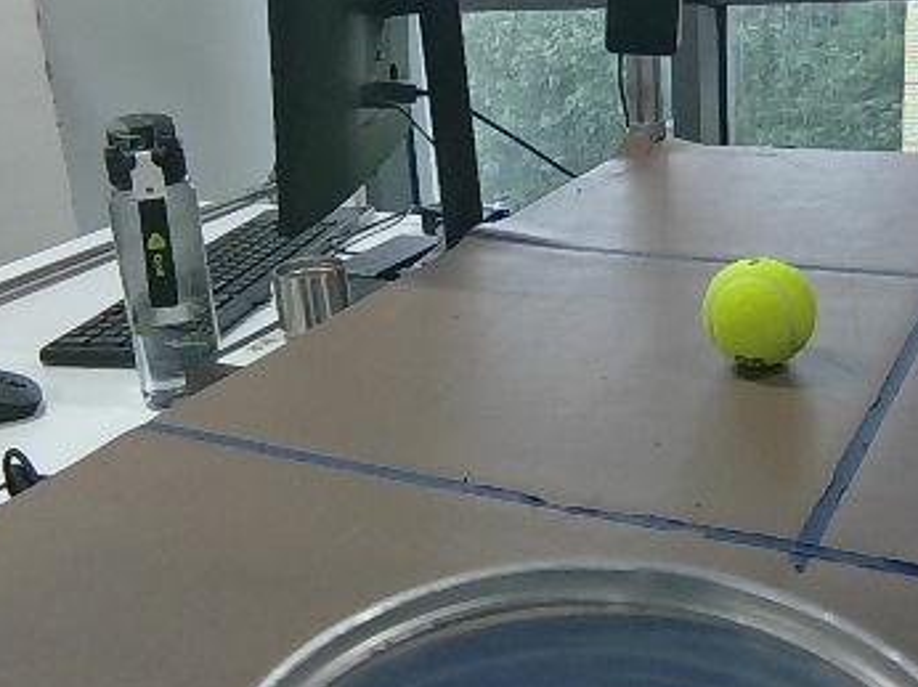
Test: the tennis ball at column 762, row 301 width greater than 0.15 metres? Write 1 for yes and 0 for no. 0
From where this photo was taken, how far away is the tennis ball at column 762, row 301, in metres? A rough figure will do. 0.73 metres, roughly.
